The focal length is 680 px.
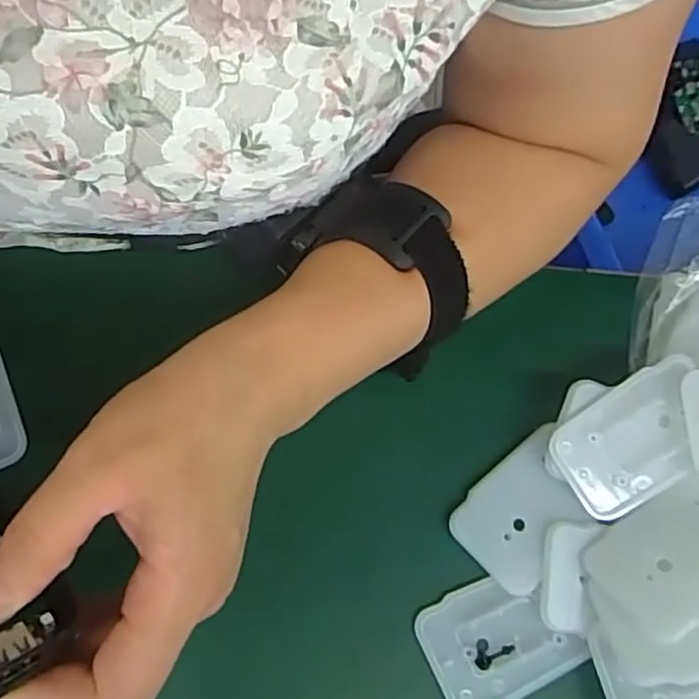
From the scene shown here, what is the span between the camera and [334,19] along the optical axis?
183mm

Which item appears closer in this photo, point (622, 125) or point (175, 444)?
point (175, 444)

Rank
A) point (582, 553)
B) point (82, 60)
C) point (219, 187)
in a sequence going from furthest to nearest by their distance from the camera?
1. point (582, 553)
2. point (219, 187)
3. point (82, 60)

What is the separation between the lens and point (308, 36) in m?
0.183

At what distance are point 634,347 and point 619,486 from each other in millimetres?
70

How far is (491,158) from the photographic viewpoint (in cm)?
27.5

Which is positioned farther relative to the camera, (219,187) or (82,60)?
(219,187)

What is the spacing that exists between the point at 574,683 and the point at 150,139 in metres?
0.255

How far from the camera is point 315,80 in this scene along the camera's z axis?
0.602 feet

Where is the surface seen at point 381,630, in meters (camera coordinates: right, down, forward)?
(0.013, 0.114, 0.275)

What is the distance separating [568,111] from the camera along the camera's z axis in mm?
277

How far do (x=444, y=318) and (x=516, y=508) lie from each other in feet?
0.286

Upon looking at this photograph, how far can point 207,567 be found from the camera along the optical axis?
7.35 inches

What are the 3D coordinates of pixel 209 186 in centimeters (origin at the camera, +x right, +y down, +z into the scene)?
(-4.1, -4.7, 19.2)

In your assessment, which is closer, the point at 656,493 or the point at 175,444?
the point at 175,444

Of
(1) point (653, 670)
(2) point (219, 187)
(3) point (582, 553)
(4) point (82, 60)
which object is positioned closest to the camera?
(4) point (82, 60)

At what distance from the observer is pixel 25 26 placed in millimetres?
167

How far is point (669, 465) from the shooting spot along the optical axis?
28.9 centimetres

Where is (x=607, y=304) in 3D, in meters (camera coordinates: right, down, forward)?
(0.120, -0.021, 0.335)

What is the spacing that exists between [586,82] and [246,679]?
0.884 ft

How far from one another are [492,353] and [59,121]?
0.210 meters

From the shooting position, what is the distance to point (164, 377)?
0.201 metres

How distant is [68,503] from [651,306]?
0.270 metres
